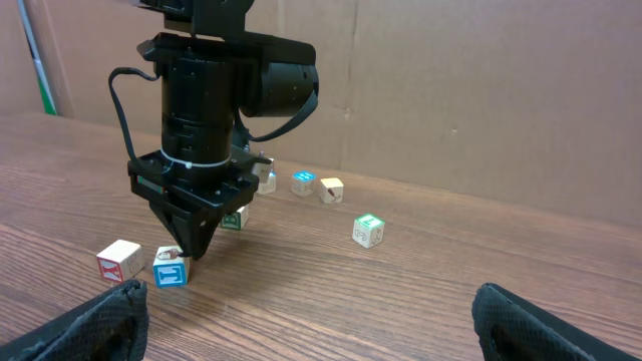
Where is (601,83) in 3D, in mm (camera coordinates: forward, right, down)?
(469, 413, -139)

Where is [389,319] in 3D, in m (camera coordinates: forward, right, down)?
(0.323, 0.071, 0.140)

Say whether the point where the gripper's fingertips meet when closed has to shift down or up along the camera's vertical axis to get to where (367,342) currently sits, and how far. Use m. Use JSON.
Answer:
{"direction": "down", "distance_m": 0.115}

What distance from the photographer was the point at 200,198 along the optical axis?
263mm

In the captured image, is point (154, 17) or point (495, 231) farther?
point (154, 17)

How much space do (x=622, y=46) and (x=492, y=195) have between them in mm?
273

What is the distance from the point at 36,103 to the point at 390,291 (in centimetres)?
110.9

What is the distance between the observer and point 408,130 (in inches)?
23.07

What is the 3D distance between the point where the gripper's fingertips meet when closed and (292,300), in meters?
0.260

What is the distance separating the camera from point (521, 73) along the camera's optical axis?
0.497 metres

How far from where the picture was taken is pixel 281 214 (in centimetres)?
49.0

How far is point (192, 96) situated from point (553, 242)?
514mm

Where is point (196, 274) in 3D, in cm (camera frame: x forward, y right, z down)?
(36.2, -13.6, 10.6)

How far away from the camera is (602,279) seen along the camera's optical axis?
1.315 ft

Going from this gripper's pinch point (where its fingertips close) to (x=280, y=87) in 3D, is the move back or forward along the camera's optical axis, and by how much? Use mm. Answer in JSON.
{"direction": "forward", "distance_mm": 171}

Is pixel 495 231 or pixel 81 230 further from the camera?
pixel 495 231

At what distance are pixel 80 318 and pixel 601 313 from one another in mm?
467

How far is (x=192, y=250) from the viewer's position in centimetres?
31.4

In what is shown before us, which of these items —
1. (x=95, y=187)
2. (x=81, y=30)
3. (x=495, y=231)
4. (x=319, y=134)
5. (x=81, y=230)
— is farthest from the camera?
(x=81, y=30)

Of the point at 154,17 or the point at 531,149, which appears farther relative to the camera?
the point at 154,17

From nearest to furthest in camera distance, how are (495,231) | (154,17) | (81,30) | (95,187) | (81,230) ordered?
(81,230) → (495,231) → (95,187) → (154,17) → (81,30)

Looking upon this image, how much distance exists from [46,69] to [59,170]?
0.522 metres

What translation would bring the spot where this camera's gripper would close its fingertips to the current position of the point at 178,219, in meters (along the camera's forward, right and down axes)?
(0.183, -0.120, -0.001)

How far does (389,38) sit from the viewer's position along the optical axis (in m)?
0.538

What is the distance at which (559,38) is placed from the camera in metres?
0.465

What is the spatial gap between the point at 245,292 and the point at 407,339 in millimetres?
168

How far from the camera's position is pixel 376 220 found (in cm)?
42.8
